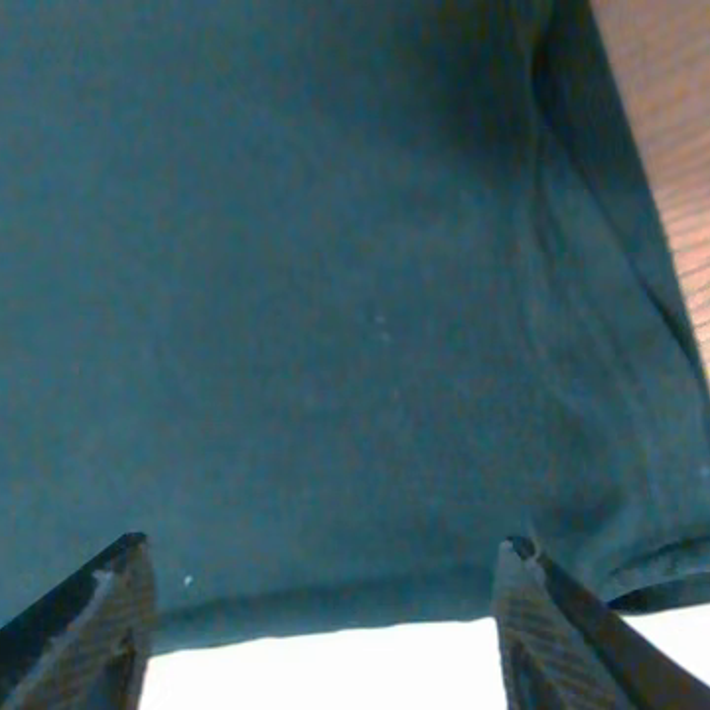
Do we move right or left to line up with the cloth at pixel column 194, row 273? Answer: left
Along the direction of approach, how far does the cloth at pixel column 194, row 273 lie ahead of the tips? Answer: 13.7 cm
